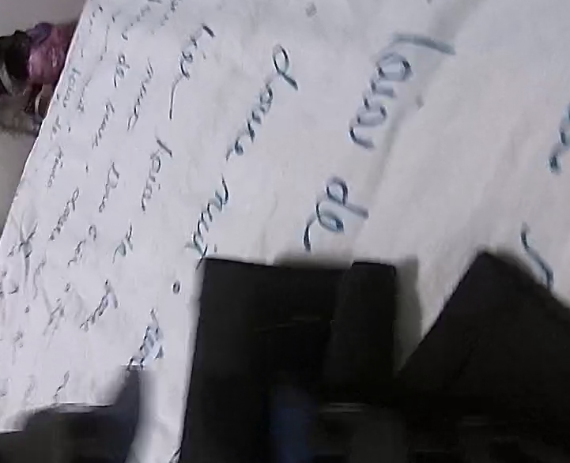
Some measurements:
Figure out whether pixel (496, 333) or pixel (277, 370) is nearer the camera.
Pixel (496, 333).
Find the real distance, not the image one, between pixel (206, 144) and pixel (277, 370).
~13.4 cm.
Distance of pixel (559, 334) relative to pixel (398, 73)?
~8.9 cm.
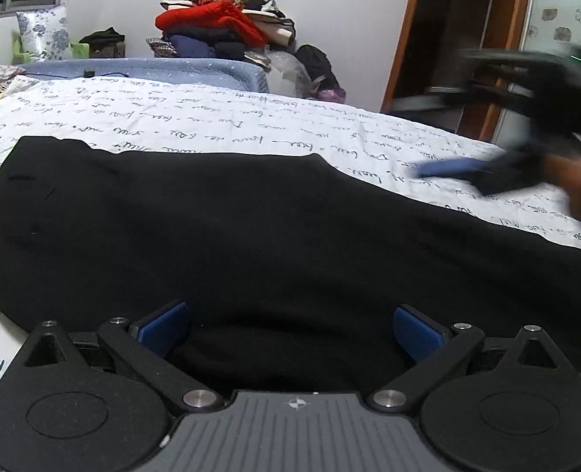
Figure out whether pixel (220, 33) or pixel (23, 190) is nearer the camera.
Pixel (23, 190).
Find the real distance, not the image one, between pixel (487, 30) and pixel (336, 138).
~272.4 cm.
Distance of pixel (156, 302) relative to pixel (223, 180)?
~12.4 cm.
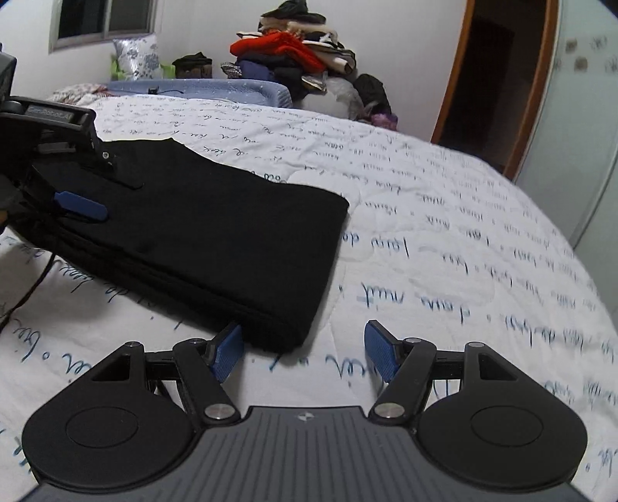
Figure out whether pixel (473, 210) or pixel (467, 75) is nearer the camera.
Pixel (473, 210).
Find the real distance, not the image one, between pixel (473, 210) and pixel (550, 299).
~16.3 cm.
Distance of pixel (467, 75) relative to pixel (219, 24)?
~247.7 cm.
